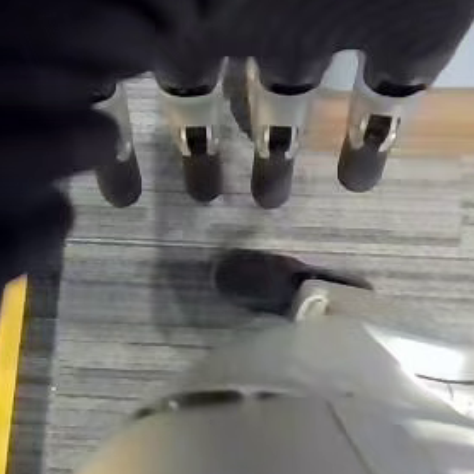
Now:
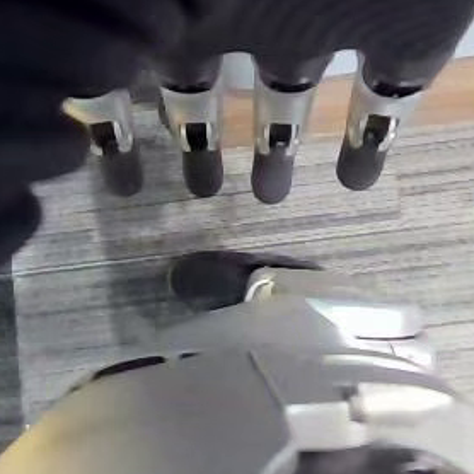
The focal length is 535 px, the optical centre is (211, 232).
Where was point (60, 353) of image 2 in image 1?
[99, 323]
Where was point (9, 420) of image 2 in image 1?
[35, 379]
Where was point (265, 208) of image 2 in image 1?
[320, 214]
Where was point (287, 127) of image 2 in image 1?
on the gripper
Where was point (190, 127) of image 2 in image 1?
on the gripper
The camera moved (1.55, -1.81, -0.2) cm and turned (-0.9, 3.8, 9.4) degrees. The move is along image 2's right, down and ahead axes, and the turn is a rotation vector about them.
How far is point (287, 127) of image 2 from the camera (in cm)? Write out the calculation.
Same point in image 1: it moves with the camera, so can't triangulate
Depth: about 16.2 cm
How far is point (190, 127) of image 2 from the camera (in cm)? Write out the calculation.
Same point in image 1: it moves with the camera, so can't triangulate
Depth: about 17.1 cm
